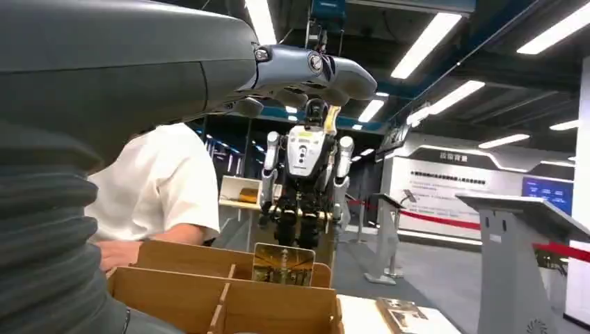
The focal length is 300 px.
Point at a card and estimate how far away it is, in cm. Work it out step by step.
Pixel: (283, 264)
Opposite edges: (253, 261), (313, 268)
Apparent size = sqrt((313 - 253)^2 + (268 - 261)^2) = 60 px
Actual size: about 5.3 cm
Distance from the camera = focal length * actual size / apparent size = 300 * 5.3 / 60 = 26.5 cm
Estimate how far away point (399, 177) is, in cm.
454.6
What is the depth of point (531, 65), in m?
2.690
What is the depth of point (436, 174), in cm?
441.0
